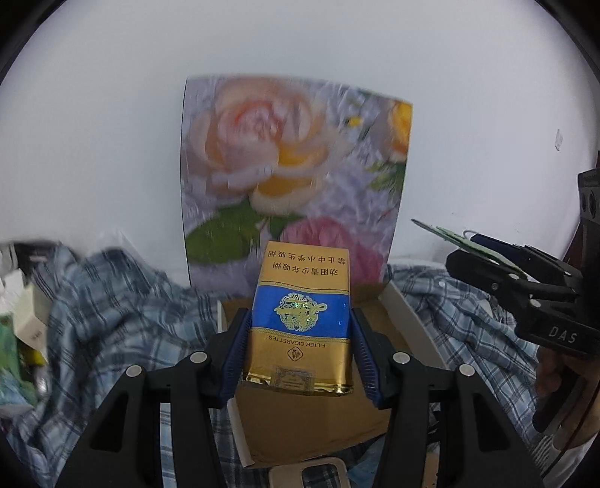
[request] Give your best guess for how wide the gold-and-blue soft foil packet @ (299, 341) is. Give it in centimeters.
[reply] 4.8 centimeters.
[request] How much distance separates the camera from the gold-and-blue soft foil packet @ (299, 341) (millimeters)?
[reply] 101 millimeters.
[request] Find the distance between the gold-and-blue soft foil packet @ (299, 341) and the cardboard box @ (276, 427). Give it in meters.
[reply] 0.155 meters.
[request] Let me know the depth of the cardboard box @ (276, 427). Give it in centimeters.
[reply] 17.9 centimeters.
